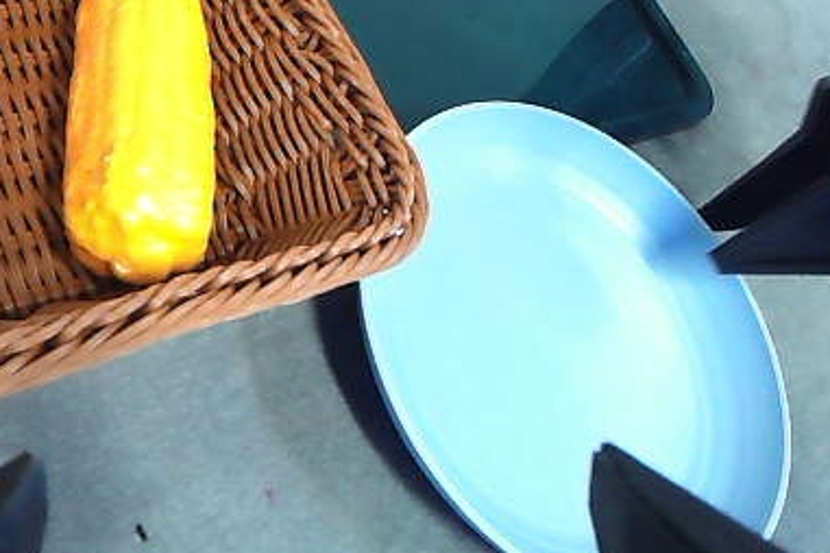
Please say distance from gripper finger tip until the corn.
7 inches
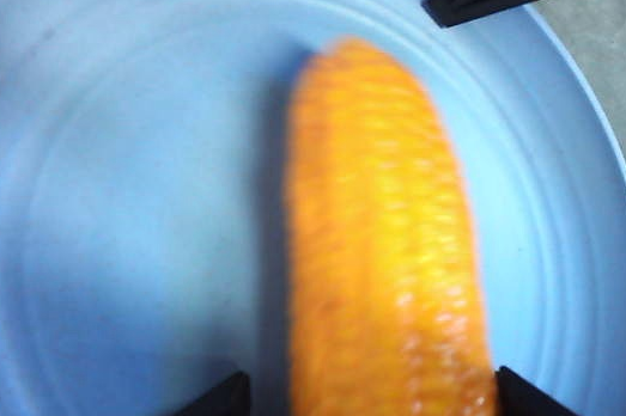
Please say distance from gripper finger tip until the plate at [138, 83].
4 inches
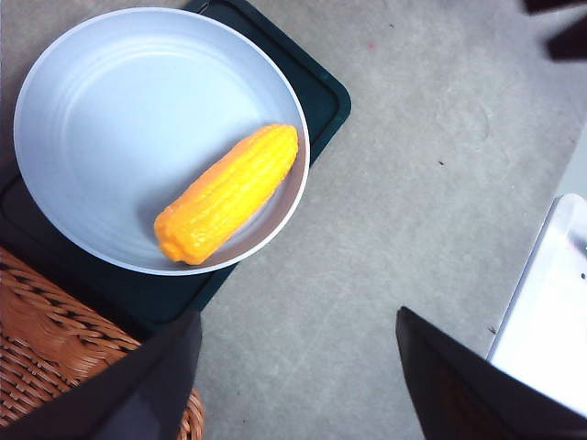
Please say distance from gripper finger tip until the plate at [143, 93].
11 inches
